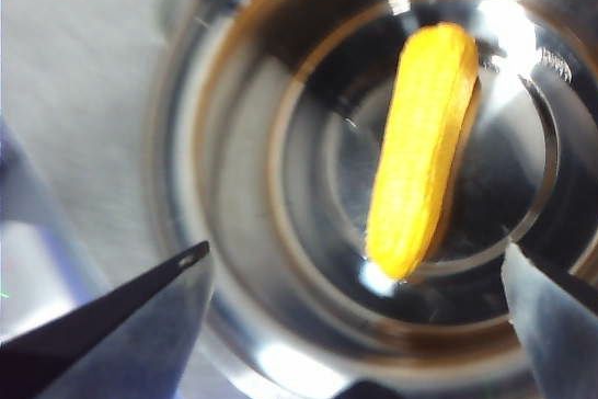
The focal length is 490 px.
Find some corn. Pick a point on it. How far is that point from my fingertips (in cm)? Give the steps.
Where the fingertips would meet: at (358, 254), depth ~ 13.4 cm
Corn: at (422, 150), depth ~ 23.8 cm
Forward = object depth - fingertip depth = 23.8 - 13.4 = 10.4 cm
Right of the fingertips ~ 3.0 cm
Down from the fingertips ~ -3.0 cm
Distance = sqrt(forward**2 + right**2 + down**2) = sqrt(10.4**2 + 3.0**2 + (-3.0)**2) = 11.2 cm
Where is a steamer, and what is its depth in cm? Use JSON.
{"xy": [218, 171], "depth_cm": 24.1}
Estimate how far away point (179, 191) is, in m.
0.222
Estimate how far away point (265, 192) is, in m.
0.265
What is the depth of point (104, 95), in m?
0.418
